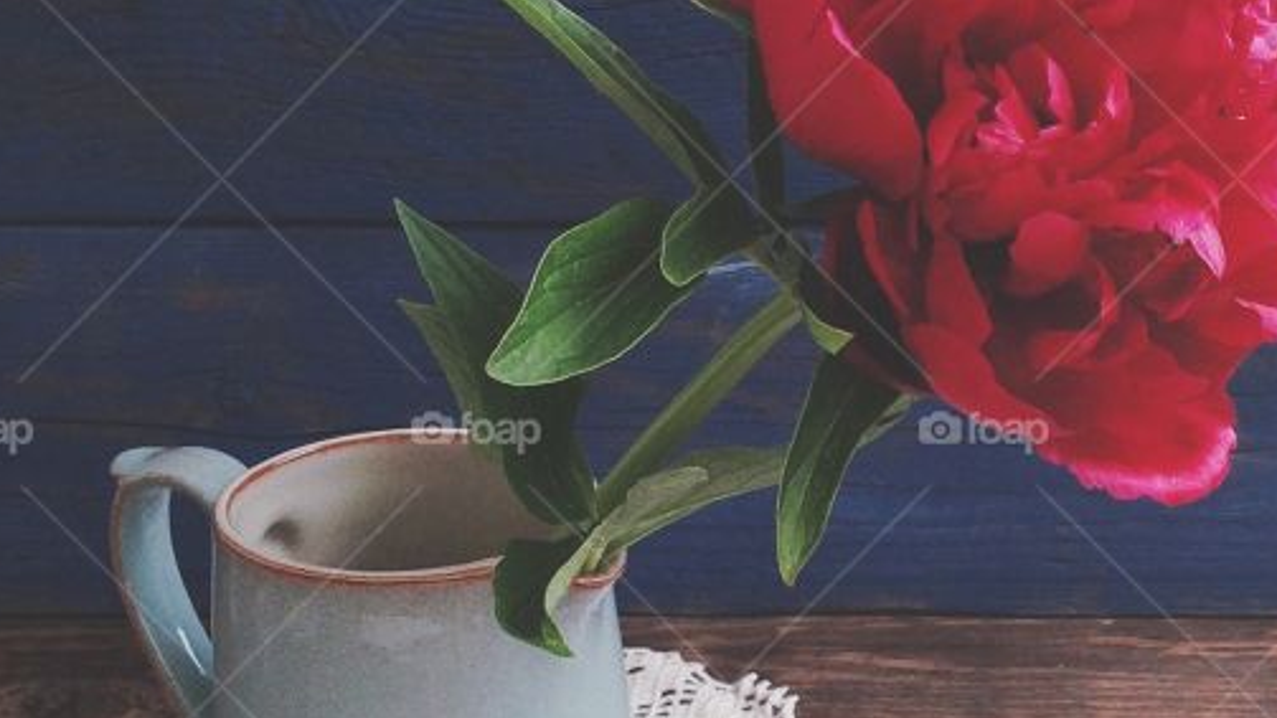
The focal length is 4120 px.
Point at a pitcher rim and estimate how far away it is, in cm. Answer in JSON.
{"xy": [364, 574], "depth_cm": 69.3}
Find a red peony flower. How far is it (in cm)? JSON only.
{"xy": [1057, 125], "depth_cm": 61.4}
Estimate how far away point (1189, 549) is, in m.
0.976
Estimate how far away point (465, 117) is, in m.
0.918
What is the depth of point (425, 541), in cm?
75.0
